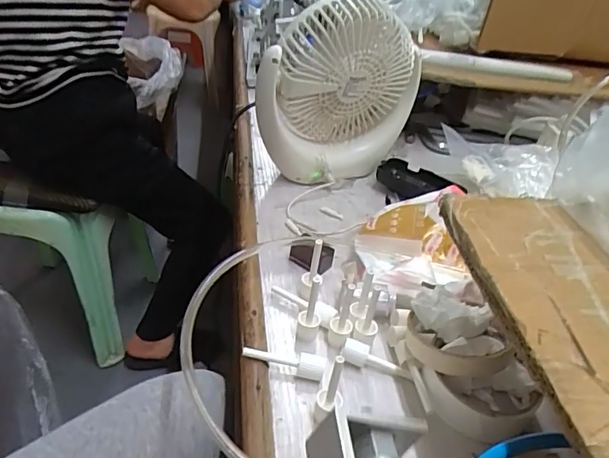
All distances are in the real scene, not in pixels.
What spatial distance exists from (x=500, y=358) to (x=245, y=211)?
308 millimetres

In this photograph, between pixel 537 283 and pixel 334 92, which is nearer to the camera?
pixel 537 283

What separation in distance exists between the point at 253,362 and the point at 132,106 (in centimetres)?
81.2

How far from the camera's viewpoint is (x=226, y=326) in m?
1.092

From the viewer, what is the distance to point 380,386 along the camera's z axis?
399 mm

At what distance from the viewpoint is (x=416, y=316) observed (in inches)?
16.00

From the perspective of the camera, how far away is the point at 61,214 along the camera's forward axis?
0.988 m

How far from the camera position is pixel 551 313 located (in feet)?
0.896

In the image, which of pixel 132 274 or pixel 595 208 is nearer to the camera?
pixel 595 208

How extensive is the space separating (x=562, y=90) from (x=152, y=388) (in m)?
0.688

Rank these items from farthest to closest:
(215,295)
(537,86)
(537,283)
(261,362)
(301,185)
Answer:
(215,295) → (537,86) → (301,185) → (261,362) → (537,283)

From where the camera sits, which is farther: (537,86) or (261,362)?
(537,86)

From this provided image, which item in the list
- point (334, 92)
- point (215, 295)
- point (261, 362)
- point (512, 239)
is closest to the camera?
point (512, 239)

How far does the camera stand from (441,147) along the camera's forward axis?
728 mm

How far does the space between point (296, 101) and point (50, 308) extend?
1200 millimetres

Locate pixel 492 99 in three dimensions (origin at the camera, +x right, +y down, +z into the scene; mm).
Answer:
(315, -216, 828)

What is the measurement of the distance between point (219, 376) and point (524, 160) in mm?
426

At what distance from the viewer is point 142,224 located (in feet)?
4.603

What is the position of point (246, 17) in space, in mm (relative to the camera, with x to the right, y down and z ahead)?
(-142, -519, 1214)

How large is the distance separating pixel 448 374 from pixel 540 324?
0.119 meters

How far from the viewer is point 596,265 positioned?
317 mm

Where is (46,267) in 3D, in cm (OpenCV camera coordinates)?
(-75.5, 11.2, 144.9)

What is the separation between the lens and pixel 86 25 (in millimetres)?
875
